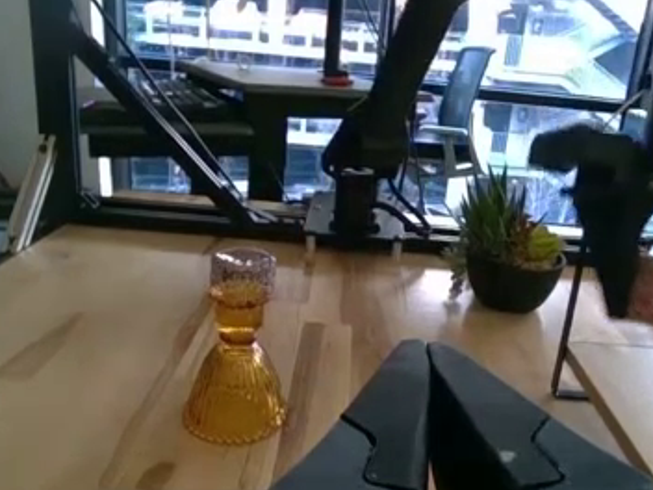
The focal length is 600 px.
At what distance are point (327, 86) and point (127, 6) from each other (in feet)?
8.207

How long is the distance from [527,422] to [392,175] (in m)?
0.691

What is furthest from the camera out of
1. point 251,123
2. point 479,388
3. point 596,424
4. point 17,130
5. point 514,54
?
point 514,54

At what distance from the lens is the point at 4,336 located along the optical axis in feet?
1.638

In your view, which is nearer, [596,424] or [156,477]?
[156,477]

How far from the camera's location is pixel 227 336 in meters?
0.390

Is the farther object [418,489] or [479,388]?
[479,388]

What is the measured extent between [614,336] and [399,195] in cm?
34.9

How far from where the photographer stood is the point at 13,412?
403 millimetres

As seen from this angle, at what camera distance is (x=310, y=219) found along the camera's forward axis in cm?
79.1

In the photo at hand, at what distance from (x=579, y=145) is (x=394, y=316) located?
0.314 meters

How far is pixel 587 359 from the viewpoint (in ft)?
1.392

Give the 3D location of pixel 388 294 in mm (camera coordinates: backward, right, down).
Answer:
(-638, 68, 53)

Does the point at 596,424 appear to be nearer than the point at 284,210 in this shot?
Yes

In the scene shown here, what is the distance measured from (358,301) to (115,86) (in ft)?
1.299

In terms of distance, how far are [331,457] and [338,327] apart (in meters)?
0.493

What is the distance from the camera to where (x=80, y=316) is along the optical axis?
1.783 ft

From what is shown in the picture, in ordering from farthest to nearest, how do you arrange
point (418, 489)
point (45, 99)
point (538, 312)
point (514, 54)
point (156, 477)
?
point (514, 54) → point (45, 99) → point (538, 312) → point (156, 477) → point (418, 489)

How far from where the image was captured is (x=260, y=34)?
3.330m

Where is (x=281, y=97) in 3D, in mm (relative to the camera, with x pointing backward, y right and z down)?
(-1272, -91, -306)

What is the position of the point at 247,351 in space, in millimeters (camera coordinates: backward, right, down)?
(-395, -50, 70)

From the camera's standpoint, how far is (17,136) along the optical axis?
3095 millimetres

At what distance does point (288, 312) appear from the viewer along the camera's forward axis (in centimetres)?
57.8
